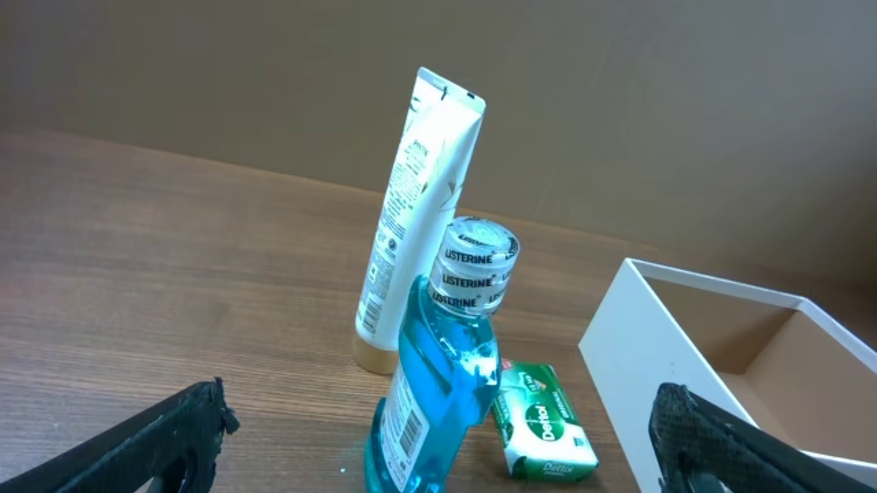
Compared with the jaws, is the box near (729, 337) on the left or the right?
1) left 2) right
2
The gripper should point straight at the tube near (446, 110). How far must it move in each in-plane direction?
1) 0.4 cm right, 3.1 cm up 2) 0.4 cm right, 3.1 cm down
1
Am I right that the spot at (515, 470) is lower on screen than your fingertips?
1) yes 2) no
1
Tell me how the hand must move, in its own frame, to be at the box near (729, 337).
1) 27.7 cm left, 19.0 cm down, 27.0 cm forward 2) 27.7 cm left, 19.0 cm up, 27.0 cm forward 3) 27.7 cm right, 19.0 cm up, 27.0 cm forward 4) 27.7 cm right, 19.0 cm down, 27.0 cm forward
4
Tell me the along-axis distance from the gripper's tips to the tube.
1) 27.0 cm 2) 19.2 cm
2
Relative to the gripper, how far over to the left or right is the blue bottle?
0.3 cm right.
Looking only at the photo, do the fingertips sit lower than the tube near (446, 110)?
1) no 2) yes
2
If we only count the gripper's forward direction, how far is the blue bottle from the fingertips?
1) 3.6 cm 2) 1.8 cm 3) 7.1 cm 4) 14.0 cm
3
